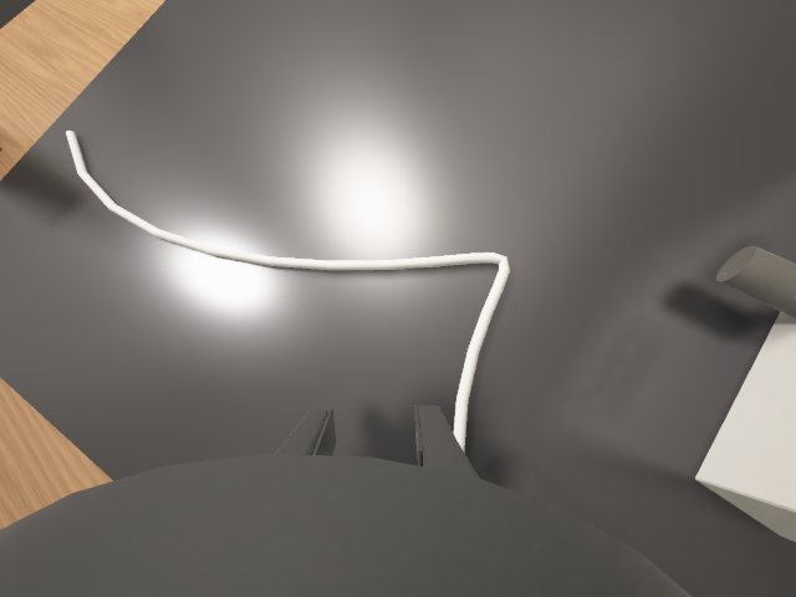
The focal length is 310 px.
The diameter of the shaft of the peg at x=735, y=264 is 1.4 cm.
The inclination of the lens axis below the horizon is 70 degrees.
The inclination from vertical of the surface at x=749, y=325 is 90 degrees.
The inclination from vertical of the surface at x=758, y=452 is 0 degrees.
